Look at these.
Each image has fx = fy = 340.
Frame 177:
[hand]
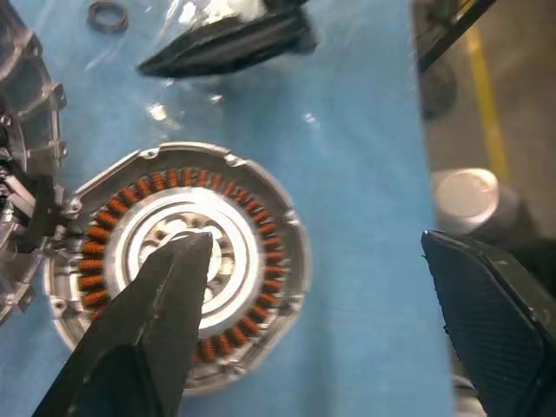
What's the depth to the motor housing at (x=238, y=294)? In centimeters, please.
13
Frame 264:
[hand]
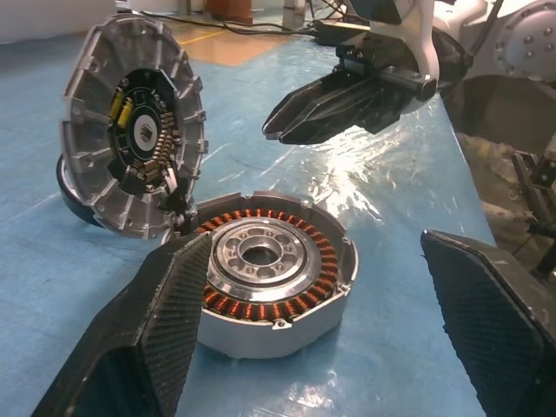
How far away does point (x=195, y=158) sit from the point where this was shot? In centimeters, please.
18
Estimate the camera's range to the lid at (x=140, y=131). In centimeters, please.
14
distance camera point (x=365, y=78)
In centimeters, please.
21
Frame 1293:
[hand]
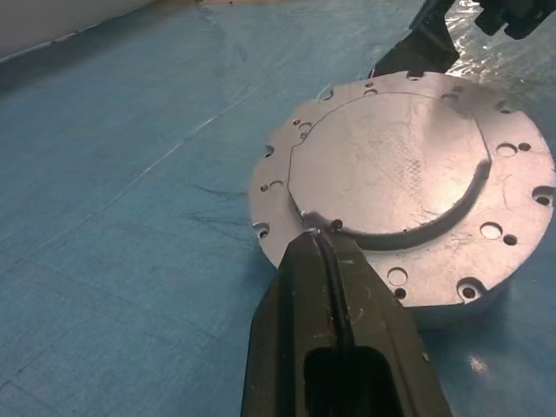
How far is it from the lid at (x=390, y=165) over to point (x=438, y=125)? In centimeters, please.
2
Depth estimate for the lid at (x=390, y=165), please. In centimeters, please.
11
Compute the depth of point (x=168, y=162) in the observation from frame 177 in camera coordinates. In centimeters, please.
14
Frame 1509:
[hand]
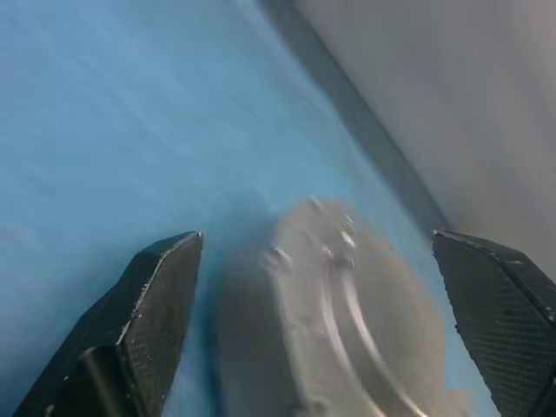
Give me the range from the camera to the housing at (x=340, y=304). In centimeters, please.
10
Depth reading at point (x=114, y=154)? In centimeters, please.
10
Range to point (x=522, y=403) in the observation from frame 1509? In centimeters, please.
7
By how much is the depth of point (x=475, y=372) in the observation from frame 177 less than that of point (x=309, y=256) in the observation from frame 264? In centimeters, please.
9
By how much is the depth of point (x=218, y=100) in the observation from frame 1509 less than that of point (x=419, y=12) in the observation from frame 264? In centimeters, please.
3
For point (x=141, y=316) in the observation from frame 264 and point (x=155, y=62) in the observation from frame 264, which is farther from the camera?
point (x=155, y=62) in the observation from frame 264
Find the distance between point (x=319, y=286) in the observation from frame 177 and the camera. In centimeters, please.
16
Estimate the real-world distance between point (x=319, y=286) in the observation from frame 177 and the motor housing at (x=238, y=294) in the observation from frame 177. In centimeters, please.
5
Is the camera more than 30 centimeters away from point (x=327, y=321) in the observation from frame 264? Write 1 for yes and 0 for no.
0
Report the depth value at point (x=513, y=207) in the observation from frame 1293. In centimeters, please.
10
